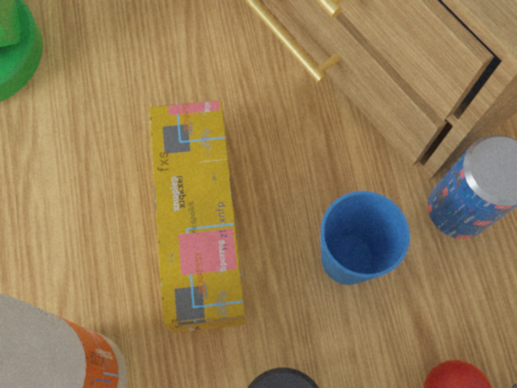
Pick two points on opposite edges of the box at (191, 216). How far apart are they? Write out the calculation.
Actual size: about 7.0 cm
Opposite edges: (157, 220), (233, 212)
Size in the image = sqrt((233 - 157)^2 + (220 - 212)^2) = 76 px
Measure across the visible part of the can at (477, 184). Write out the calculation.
Actual size: about 6.2 cm
Opposite edges: (454, 164), (509, 212)
Size in the image = sqrt((509 - 454)^2 + (212 - 164)^2) = 73 px
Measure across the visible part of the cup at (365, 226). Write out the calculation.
Actual size: about 7.9 cm
Opposite edges: (365, 191), (365, 280)
Size in the image = 280 - 191 = 89 px
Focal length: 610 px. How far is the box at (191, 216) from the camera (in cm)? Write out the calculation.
Depth = focal length * actual size / size in the image = 610 * 7.0 / 76 = 56.2 cm
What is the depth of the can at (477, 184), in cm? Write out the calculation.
Depth = focal length * actual size / size in the image = 610 * 6.2 / 73 = 51.8 cm
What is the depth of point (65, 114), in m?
0.671
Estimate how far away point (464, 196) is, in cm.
54.3
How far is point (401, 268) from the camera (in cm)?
62.1
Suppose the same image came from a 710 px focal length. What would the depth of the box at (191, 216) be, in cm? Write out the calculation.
Depth = focal length * actual size / size in the image = 710 * 7.0 / 76 = 65.4 cm
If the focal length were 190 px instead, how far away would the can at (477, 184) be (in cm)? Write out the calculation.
Depth = focal length * actual size / size in the image = 190 * 6.2 / 73 = 16.1 cm
